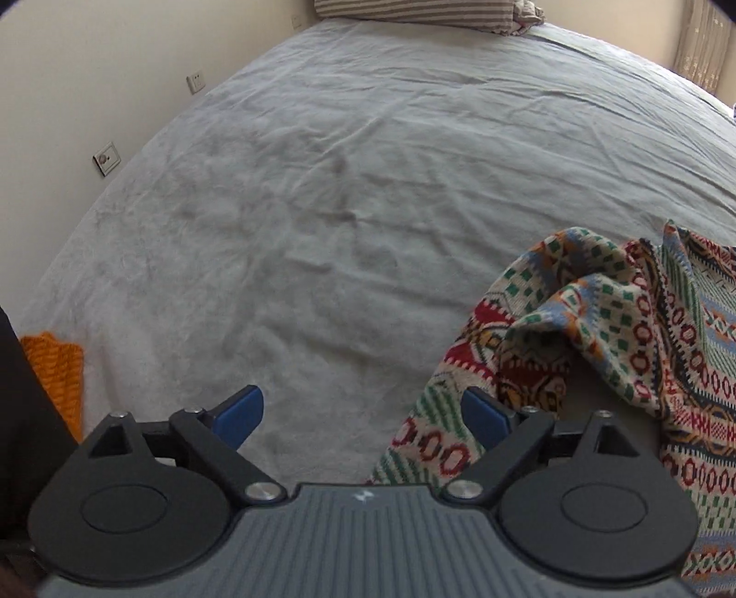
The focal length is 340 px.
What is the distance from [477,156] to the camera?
0.317 meters

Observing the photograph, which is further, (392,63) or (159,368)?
(392,63)

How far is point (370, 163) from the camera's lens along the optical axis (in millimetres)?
319

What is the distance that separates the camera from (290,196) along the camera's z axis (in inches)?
12.01

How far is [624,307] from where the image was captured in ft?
0.620

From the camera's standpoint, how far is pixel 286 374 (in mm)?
222

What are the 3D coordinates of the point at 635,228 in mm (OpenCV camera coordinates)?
(274, -82, 258)

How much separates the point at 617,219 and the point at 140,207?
0.514m

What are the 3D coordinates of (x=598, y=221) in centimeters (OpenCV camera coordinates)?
(22.4, -8.5, 26.4)

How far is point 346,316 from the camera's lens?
0.239m

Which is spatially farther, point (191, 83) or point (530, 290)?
point (191, 83)

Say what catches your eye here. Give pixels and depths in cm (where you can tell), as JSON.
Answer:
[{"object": "sheet", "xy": [322, 184], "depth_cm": 30.9}, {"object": "wall", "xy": [92, 92]}]

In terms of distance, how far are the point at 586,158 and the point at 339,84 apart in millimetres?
362

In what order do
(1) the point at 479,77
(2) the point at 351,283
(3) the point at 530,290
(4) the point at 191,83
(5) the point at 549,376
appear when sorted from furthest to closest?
1. (4) the point at 191,83
2. (1) the point at 479,77
3. (2) the point at 351,283
4. (3) the point at 530,290
5. (5) the point at 549,376

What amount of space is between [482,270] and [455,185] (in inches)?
3.81

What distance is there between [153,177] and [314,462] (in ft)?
1.244

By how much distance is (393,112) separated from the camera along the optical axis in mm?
373

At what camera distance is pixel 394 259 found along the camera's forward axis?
0.260 meters
